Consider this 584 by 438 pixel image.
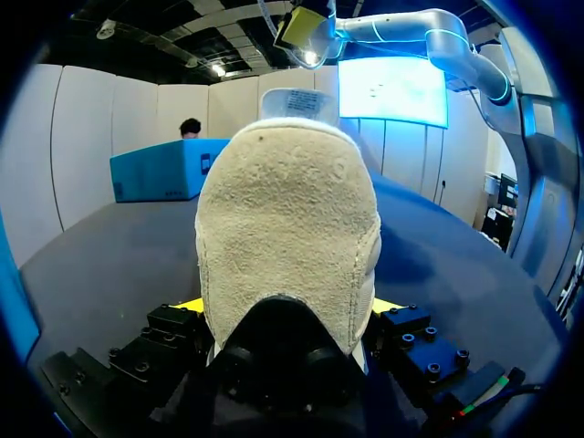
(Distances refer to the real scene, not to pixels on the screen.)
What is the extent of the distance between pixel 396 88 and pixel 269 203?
1842 mm

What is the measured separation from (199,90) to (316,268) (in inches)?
122.34

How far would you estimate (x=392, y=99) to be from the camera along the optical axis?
4.064 ft

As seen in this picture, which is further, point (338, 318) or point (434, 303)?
point (434, 303)

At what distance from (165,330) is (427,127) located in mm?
1888

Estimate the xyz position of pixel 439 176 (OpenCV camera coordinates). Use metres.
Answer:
(1.831, -0.578, 1.799)

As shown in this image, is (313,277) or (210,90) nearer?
(313,277)

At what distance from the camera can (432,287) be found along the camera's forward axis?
0.483 feet

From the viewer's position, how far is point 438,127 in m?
1.066

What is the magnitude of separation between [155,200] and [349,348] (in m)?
0.508

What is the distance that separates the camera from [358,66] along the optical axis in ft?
4.267

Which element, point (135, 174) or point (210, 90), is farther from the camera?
point (210, 90)

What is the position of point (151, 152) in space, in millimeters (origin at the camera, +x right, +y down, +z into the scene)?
(-328, -168, 349)

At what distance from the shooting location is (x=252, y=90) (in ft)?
6.874

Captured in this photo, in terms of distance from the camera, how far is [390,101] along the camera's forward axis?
126.4cm

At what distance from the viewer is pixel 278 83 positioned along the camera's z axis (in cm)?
195.6

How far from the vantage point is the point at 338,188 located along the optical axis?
6.8 cm

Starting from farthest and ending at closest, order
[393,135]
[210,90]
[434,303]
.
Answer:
[210,90]
[393,135]
[434,303]

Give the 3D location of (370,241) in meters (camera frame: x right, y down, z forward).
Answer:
(0.032, 0.007, 0.072)

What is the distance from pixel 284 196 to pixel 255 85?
274.4 centimetres

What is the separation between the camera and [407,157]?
1828 millimetres

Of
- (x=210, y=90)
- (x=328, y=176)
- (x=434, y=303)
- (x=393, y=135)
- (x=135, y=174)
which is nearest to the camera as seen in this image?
(x=328, y=176)

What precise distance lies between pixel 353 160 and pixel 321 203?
22 mm
